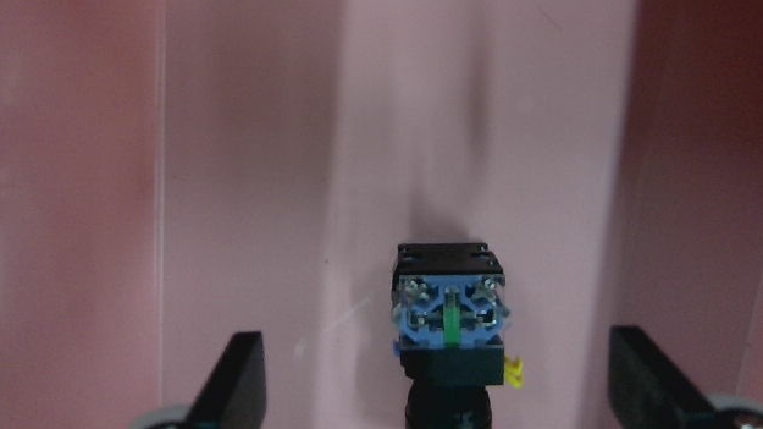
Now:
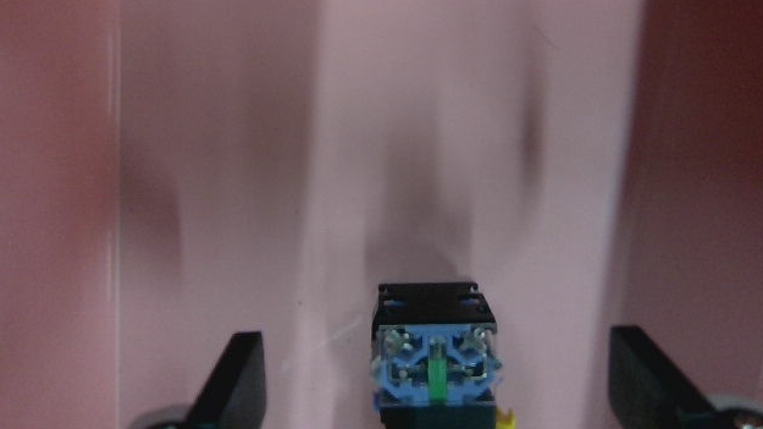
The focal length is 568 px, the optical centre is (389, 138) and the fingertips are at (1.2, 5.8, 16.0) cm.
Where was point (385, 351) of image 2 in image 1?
[404, 299]
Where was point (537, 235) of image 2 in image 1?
[542, 201]
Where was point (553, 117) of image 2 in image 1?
[557, 94]
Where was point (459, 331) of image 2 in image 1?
[471, 282]
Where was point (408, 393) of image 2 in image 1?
[425, 337]
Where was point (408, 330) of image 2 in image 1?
[425, 280]
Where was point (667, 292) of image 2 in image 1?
[663, 260]
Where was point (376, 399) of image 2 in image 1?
[396, 345]
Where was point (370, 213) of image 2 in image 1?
[391, 180]
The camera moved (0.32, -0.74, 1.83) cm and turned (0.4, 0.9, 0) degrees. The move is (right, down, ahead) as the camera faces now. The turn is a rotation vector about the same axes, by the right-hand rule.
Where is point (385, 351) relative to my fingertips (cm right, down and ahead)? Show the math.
In image 1: (404, 299)
Lens distortion: small
Corrected for the turn = (404, 299) rotated by (-0.4, -0.9, 0) degrees = (395, 303)
Shift in y = 303 - 351 = -48 px
Pixels from centre = 303 - 138 = 165 px
Depth = (focal length * move down - pixels from centre * move ahead) / shift = (568 * (-0.74) - 165 * 1.83) / (-48) = (-420.32 - 301.95) / (-48) = -722.27 / (-48) = 15.0 cm
Right of the camera = (x - centre x) * depth / focal length = (385 - 389) * 15.0 / 568 = -0.1 cm
Down from the camera = (y - centre y) * depth / focal length = (351 - 138) * 15.0 / 568 = 5.6 cm
From the fingertips = (right, down, depth) - fingertips = (-0.1, 5.6, 15.0) - (1.2, 5.8, 16.0) = (-1.3, -0.2, -1.0) cm
Between the fingers? yes
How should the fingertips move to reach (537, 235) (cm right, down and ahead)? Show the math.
In image 1: (542, 201)
Lens distortion: small
Corrected for the turn = (542, 201) rotated by (-0.4, -0.9, 0) degrees = (533, 205)
Shift in y = 205 - 235 = -30 px
Pixels from centre = 205 - 138 = 67 px
Depth = (focal length * move down - pixels from centre * move ahead) / shift = (568 * (-0.74) - 67 * 1.83) / (-30) = (-420.32 - 122.61) / (-30) = -542.93 / (-30) = 18.1 cm
Right of the camera = (x - centre x) * depth / focal length = (537 - 389) * 18.1 / 568 = 4.7 cm
Down from the camera = (y - centre y) * depth / focal length = (235 - 138) * 18.1 / 568 = 3.1 cm
From the fingertips = (right, down, depth) - fingertips = (4.7, 3.1, 18.1) - (1.2, 5.8, 16.0) = (3.5, -2.7, 2.1) cm
Between the fingers? no
